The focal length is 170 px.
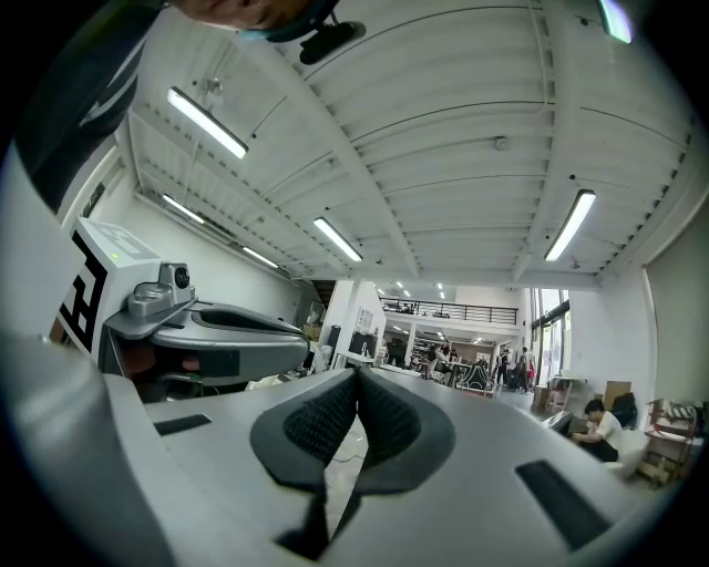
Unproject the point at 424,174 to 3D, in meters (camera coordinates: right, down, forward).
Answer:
(0.899, -1.485, 1.957)

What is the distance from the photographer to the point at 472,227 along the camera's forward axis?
2.532m

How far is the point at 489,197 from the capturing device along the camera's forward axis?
1.889 m

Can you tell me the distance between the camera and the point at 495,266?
3.255 m

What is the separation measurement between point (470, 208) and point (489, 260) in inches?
65.47

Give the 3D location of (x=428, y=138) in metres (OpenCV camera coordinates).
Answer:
(0.798, -1.663, 1.489)

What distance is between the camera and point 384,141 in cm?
167.4

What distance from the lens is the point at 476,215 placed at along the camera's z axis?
226.2 cm

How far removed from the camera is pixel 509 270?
3.138m

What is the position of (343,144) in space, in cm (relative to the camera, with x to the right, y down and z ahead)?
(-17.8, -170.5, 170.4)

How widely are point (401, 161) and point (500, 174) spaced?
1.295 m

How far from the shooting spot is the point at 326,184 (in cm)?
256.2

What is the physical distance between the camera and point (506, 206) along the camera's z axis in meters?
1.876

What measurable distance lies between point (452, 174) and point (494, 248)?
191.3 centimetres

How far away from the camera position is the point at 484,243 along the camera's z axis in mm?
2751

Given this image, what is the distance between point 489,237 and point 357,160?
8.639 feet
